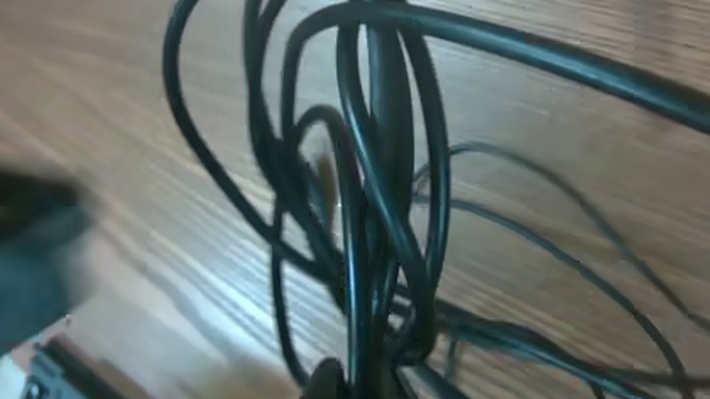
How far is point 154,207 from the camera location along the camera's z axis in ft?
1.369

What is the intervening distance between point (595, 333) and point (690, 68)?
0.131m

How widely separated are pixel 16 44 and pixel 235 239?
30.7 centimetres

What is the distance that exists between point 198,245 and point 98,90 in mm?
160

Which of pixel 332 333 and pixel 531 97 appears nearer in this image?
pixel 531 97

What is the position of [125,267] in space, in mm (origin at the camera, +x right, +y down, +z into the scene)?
(-182, 54, 439)

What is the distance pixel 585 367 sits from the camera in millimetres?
271

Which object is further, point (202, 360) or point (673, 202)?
point (202, 360)

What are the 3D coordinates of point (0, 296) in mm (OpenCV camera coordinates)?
(-69, 19, 107)

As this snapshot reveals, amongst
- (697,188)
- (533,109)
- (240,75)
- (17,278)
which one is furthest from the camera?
(240,75)

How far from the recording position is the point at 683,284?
24.8 centimetres

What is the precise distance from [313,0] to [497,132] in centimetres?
14.2

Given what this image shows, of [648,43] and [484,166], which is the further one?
[484,166]

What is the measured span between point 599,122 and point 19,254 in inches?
9.59

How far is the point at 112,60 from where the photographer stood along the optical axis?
0.431 meters

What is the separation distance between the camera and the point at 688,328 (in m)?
0.248

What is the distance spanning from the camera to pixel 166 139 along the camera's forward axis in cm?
40.6

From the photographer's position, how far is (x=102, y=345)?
0.461 metres

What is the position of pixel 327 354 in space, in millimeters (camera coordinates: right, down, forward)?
(-17, 97, 347)

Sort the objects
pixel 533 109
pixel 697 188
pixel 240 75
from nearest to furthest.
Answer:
pixel 697 188 → pixel 533 109 → pixel 240 75

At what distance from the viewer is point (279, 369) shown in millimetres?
368

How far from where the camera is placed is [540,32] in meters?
0.271

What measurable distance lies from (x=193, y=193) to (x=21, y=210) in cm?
26.3
